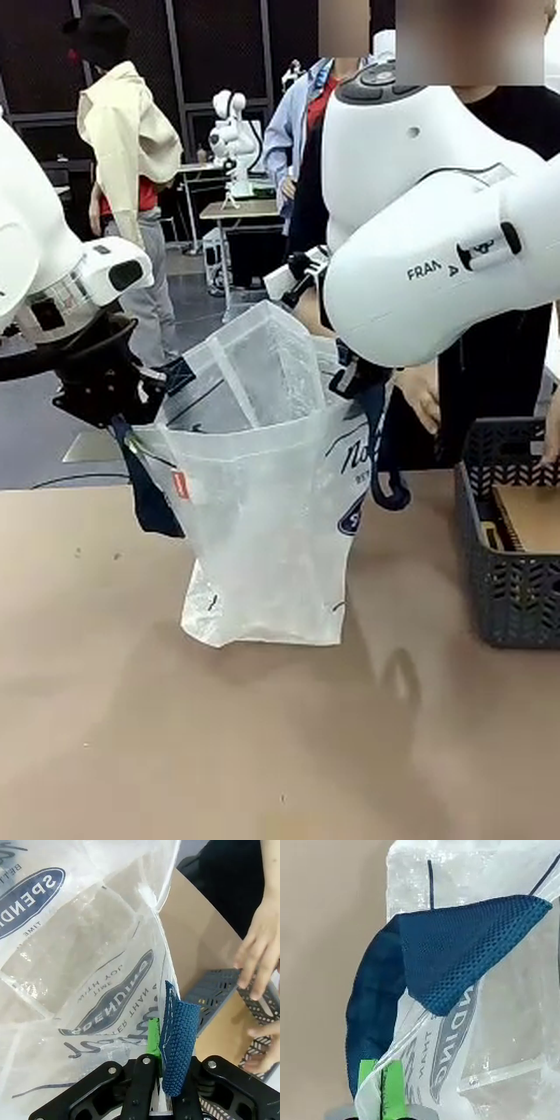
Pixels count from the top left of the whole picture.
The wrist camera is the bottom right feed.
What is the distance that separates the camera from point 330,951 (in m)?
0.36

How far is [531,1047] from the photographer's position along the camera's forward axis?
30.5cm

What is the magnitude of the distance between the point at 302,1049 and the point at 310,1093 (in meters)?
0.04

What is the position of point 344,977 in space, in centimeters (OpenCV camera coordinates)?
(-7.3, -0.3, 36.8)

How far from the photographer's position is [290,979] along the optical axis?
1.166 ft

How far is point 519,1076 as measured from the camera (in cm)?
30.7

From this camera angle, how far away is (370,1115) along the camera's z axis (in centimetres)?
10.7

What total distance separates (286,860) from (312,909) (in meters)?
0.06

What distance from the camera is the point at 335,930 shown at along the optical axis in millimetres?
365

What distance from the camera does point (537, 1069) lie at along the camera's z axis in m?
0.30

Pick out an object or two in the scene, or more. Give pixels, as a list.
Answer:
- navy handle [419,954]

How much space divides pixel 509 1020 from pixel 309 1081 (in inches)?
7.88

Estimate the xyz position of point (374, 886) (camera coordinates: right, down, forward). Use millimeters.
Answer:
(-45, -92, 373)

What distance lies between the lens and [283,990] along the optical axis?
35.4 cm

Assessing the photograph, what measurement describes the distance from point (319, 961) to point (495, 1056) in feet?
0.61
